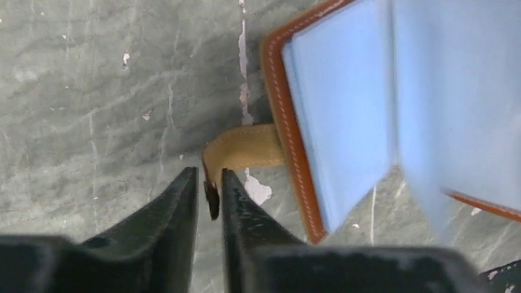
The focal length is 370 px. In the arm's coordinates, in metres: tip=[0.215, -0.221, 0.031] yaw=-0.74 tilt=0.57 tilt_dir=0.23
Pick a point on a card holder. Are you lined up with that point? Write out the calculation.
Card holder: pixel (352, 68)
Spot straight below the gripper: (209, 152)
Error right in the picture ≈ 0.053 m
Error up in the picture ≈ 0.041 m
Picture right, in the arm's axes = (cos(yaw), sin(yaw)) = (cos(-0.74), sin(-0.74)) = (0.738, -0.674)
Picture up, in the arm's axes = (-sin(yaw), cos(yaw)) = (0.674, 0.738)
Move = error right × picture right + error up × picture up = 0.053 × (0.738, -0.674) + 0.041 × (0.674, 0.738) = (0.067, -0.005) m
New position = tip + move = (0.215, -0.221) + (0.067, -0.005) = (0.282, -0.226) m
Distance to move = √(0.067² + (-0.005)²) = 0.067 m
Lined up (within 0.02 m)? 0.067 ≥ 0.02, so no
